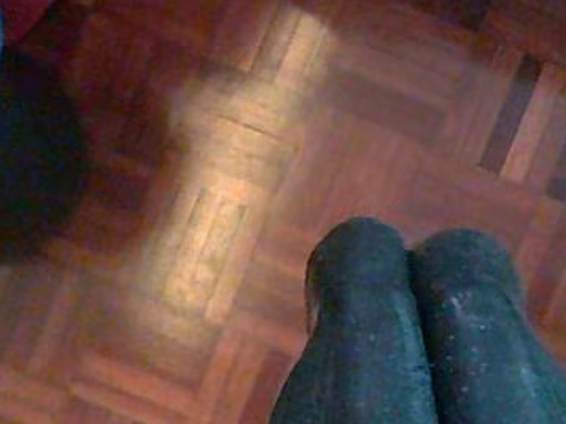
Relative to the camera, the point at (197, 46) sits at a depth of 0.684 metres.
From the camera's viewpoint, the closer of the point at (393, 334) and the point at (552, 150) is the point at (393, 334).
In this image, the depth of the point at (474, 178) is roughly 0.654 metres.
